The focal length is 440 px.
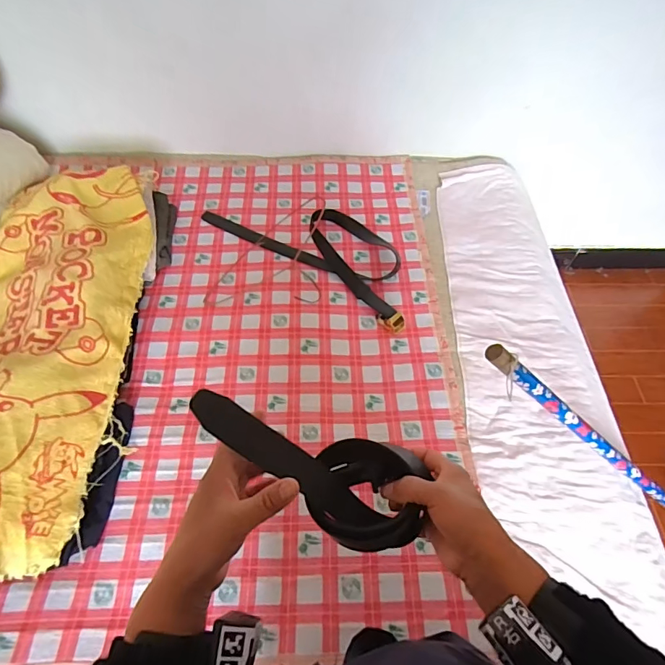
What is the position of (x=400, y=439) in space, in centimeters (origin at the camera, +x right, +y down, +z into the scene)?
(13.0, 20.5, 85.0)

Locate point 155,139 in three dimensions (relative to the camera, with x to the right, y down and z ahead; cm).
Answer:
(-51.1, -55.9, 127.6)

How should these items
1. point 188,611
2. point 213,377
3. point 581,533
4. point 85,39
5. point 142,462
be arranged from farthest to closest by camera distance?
point 85,39
point 213,377
point 142,462
point 581,533
point 188,611

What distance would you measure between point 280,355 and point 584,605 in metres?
0.712

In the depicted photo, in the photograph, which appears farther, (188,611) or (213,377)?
(213,377)

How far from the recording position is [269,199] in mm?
1212

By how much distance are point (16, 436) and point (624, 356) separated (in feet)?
5.772

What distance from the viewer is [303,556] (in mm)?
734

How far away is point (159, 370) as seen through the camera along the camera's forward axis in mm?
946

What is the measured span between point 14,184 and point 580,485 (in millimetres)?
1397

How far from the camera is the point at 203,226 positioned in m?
1.148

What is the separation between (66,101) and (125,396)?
86.5 cm

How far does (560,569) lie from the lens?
2.427 feet

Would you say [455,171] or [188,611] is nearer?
[188,611]

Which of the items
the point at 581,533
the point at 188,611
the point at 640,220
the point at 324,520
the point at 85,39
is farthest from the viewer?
the point at 640,220

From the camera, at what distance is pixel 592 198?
1677 millimetres

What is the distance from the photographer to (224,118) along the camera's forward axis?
1.258 meters

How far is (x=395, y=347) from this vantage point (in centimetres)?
96.6

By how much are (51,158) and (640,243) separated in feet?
6.623

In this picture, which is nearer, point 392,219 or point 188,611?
point 188,611

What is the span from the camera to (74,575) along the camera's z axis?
722mm

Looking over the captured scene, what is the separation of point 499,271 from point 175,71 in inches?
40.13

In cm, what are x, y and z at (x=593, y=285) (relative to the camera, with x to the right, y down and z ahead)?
(101.3, -18.1, 171.8)
